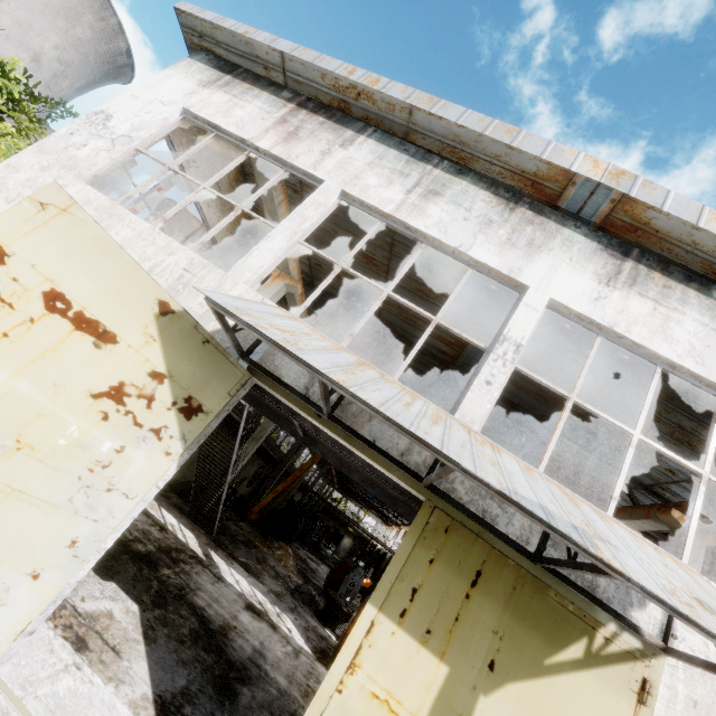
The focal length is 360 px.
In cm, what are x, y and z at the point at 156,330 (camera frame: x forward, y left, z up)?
(399, 225, 31)

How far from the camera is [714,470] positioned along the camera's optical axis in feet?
30.3

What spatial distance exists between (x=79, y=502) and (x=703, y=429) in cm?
1207

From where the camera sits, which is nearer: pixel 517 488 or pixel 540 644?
pixel 517 488

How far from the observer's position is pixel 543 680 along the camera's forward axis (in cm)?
363

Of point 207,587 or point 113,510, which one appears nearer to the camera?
point 113,510

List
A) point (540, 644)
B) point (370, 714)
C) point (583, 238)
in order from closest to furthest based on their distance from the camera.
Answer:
1. point (370, 714)
2. point (540, 644)
3. point (583, 238)

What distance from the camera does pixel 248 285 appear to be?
228 inches

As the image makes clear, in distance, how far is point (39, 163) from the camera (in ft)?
21.7

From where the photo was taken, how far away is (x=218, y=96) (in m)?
7.66

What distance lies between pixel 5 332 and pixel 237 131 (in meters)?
5.97

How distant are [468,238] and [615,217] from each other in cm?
262

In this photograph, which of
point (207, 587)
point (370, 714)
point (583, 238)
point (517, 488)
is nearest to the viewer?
point (517, 488)

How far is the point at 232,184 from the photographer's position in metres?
11.0

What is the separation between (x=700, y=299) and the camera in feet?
19.0

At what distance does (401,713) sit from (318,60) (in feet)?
33.7

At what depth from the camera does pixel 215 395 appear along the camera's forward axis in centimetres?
461

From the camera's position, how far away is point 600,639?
12.5ft

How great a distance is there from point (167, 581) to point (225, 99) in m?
10.5

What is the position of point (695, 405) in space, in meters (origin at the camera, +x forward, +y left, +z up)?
(8.12, -7.66, -1.08)

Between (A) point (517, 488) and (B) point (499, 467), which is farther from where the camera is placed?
(B) point (499, 467)

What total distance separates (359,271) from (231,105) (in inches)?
223

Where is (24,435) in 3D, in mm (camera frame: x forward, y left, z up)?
(3369, 3143, -732)
